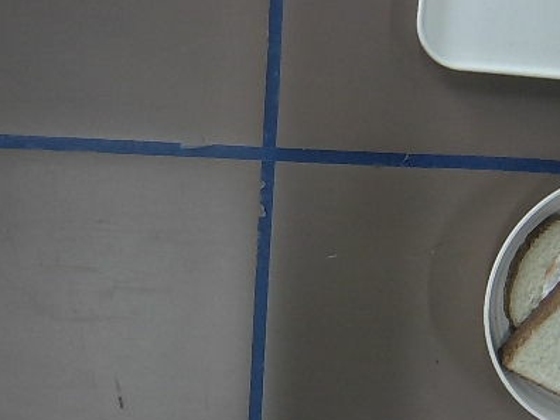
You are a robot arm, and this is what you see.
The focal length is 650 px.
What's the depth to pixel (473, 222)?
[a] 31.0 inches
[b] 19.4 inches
[b] 19.4 inches
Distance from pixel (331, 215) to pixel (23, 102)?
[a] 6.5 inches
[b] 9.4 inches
[b] 9.4 inches
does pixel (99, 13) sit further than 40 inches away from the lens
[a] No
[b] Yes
[a] No
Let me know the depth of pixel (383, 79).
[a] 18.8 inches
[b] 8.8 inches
[a] 18.8 inches
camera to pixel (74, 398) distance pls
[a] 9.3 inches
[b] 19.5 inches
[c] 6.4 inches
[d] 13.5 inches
[b] 19.5 inches
